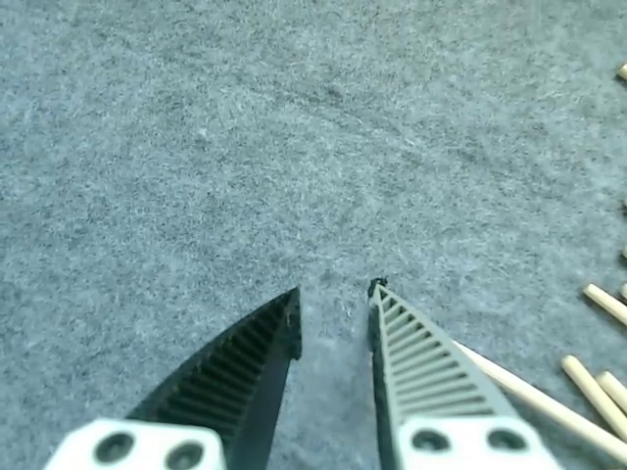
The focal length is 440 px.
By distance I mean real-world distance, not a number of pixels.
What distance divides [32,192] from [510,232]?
0.653ft

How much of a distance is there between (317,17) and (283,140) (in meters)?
0.061

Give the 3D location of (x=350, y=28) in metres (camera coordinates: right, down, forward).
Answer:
(0.016, -0.091, 0.195)

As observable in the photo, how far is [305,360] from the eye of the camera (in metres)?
0.162

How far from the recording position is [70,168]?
0.195 m

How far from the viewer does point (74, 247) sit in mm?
185

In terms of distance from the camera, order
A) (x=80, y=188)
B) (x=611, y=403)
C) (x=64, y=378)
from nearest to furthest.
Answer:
(x=611, y=403)
(x=64, y=378)
(x=80, y=188)

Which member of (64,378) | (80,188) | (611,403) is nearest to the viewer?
(611,403)

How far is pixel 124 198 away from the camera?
7.41 inches

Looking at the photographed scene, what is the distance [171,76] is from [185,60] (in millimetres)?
10

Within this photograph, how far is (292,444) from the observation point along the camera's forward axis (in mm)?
155

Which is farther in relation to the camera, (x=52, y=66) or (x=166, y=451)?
(x=52, y=66)

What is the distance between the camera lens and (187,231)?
0.594 feet

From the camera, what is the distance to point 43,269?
184 mm

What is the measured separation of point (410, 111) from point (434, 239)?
0.180ft

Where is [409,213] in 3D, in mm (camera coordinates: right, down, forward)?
(37, -8, 171)

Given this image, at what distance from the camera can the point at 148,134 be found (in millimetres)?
195

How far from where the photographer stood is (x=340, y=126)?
0.604ft

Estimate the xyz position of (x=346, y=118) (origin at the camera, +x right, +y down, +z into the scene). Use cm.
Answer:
(1.4, -4.8, 18.5)

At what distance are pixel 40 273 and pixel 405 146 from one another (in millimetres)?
159

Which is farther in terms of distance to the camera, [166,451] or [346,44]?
[346,44]

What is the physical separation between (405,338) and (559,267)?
0.084m

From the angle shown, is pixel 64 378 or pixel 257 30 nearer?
pixel 64 378
